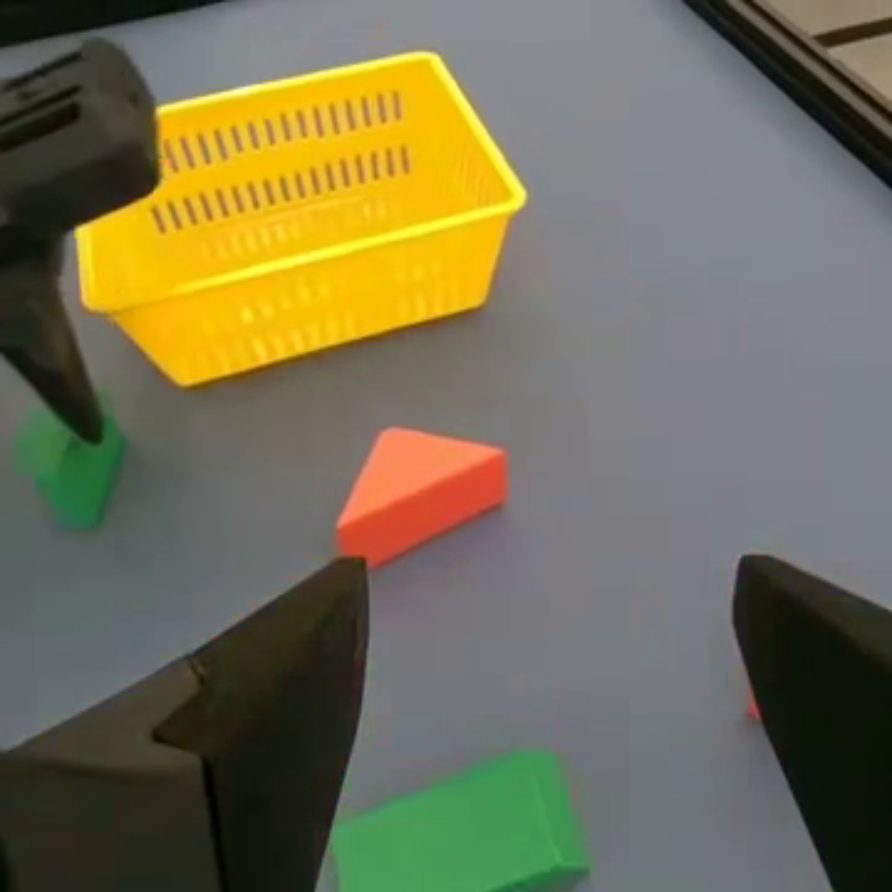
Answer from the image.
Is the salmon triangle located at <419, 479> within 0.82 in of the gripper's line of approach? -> no
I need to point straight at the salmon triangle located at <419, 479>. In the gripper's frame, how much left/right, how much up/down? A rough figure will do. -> left by 0.03 m and down by 0.04 m
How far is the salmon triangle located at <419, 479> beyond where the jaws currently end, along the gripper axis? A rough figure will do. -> 0.13 m
